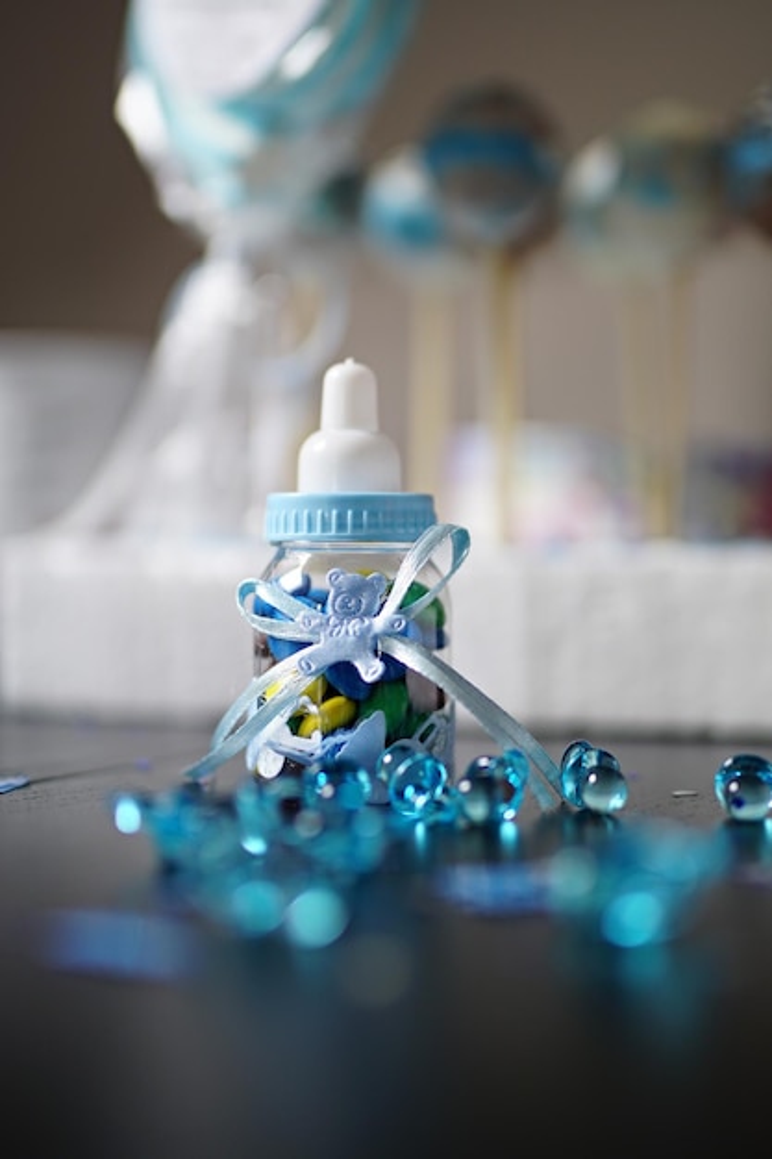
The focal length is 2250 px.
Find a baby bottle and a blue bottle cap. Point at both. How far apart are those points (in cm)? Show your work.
Baby bottle: at (350, 593), depth ≈ 45.1 cm
Blue bottle cap: at (348, 517), depth ≈ 45.0 cm
Gap in the image plane ≈ 1.5 cm
Depth gap = 45.1 − 45.0 = 0.1 cm
Total distance = √(gap in the image plane² + depth gap²) = √(1.5² + 0.1²) = 1.5 cm
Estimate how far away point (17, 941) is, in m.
0.385
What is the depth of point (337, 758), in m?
0.448
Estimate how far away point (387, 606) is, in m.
0.449
